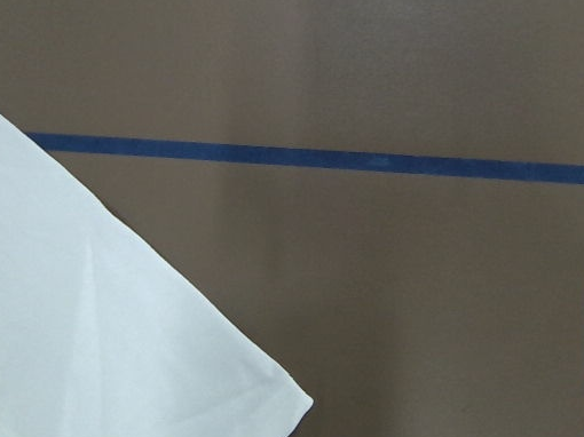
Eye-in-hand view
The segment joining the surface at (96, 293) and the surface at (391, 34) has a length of 22 cm.
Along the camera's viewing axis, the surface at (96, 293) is 31 cm out.
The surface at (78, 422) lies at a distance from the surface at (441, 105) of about 27 cm.
